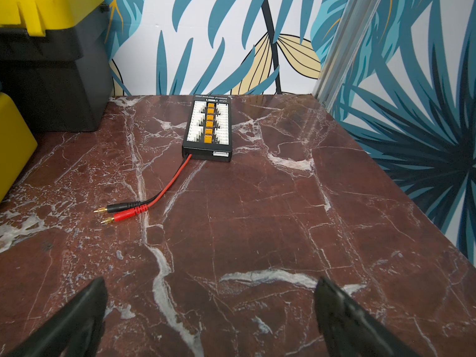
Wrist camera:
<question>What distance lies between the black connector board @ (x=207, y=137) and the tips of the gripper? A rough figure will do. Don't use digits.</question>
<answer>Two hundred sixteen millimetres.</answer>
